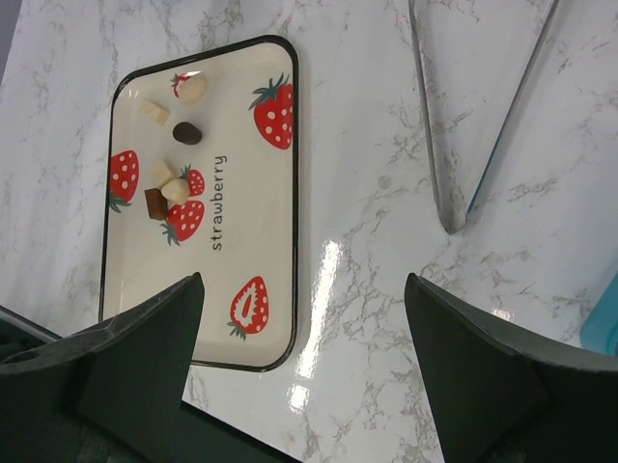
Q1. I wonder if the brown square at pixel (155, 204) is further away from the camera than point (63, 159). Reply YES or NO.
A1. NO.

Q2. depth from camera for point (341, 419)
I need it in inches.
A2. 13.8 in.

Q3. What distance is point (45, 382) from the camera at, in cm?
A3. 6.0 cm.

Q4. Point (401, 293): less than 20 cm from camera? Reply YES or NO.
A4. NO.

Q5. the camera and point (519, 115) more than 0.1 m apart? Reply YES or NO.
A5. YES.

